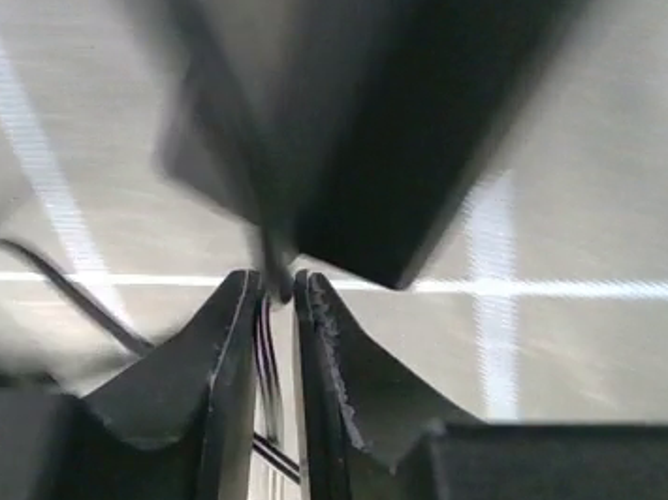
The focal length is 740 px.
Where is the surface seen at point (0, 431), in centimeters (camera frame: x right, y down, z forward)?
(-1.5, 0.8, 3.3)

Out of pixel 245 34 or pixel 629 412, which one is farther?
pixel 629 412

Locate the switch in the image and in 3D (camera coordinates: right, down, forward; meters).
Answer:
(435, 31), at (0.018, -0.039, 0.132)

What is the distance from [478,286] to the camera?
17.1 cm

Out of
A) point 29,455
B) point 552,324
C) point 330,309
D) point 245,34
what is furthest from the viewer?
point 552,324

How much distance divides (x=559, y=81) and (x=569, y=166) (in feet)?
0.062

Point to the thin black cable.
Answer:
[268,388]

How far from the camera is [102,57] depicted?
150 millimetres

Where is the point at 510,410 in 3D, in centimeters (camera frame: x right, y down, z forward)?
(4.6, 4.2, 19.8)

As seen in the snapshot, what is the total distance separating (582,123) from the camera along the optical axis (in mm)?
138

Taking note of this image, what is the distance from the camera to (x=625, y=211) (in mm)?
150

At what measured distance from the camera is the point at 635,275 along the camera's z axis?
6.30 inches

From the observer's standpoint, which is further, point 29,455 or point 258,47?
point 258,47

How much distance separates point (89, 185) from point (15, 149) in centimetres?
2.0

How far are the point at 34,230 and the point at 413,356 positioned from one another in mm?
104

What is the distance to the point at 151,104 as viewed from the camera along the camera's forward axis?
0.155 meters

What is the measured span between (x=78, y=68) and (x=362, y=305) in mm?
87

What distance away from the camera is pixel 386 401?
0.083m

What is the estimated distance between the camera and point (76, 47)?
149 mm
